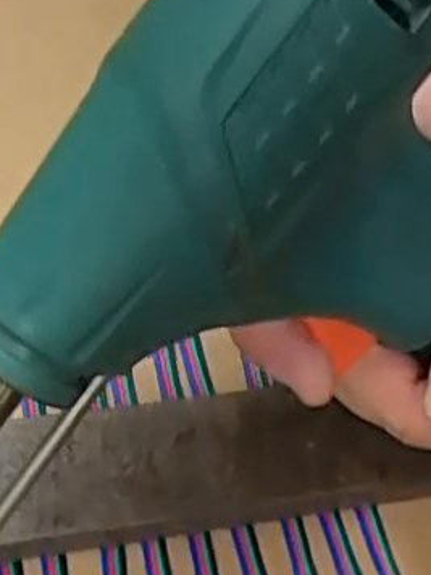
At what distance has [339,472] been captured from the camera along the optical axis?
236mm

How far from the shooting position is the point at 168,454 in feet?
0.743

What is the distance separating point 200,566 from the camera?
0.231 meters

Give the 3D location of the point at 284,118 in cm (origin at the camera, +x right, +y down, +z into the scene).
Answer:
(1.0, -2.4, 14.3)

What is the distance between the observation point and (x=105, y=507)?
0.217m

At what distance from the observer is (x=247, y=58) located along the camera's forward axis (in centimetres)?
14.0

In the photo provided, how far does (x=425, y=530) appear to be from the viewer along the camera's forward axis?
0.815 feet

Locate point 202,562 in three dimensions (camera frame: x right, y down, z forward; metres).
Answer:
(-0.003, 0.066, 0.232)

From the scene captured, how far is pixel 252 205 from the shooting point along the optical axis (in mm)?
148

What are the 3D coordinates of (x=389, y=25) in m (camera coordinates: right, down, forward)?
(0.025, -0.037, 0.143)

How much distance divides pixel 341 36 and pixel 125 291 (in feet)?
0.160

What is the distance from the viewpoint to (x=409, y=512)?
0.249 metres

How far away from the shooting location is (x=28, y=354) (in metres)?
0.151
